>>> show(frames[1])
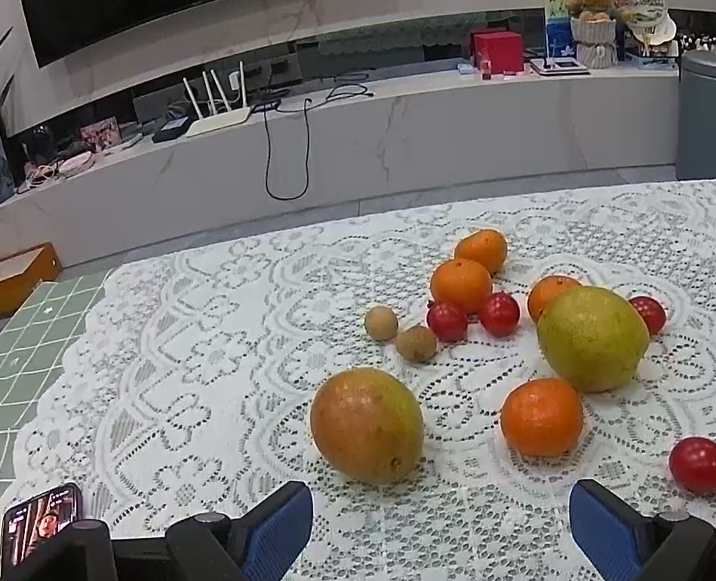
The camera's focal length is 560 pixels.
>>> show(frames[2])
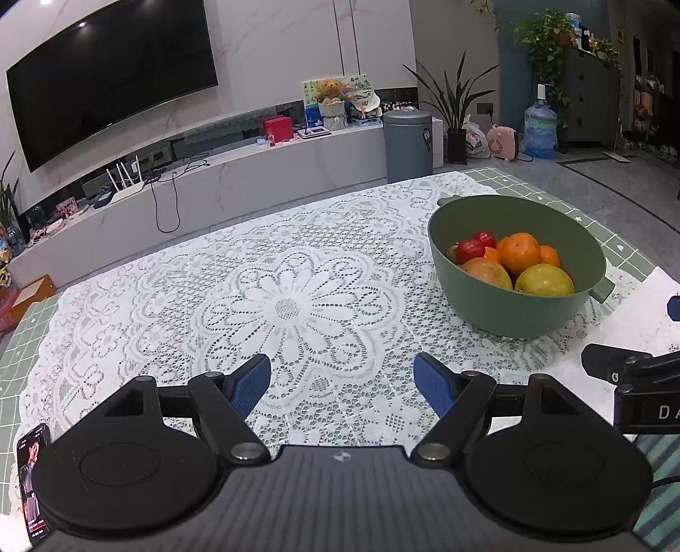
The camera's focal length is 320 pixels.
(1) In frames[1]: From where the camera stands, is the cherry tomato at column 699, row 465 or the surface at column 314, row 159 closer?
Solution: the cherry tomato at column 699, row 465
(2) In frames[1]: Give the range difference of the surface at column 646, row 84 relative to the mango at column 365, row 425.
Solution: 1.17m
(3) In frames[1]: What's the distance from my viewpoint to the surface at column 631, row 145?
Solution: 1.57m
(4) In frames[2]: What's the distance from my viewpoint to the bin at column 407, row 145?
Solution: 1.44m
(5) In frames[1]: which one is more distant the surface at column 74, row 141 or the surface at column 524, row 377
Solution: the surface at column 74, row 141
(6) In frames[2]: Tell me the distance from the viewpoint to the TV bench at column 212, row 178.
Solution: 1.43m
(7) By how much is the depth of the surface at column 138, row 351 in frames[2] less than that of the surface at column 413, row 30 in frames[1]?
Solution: 1.39m
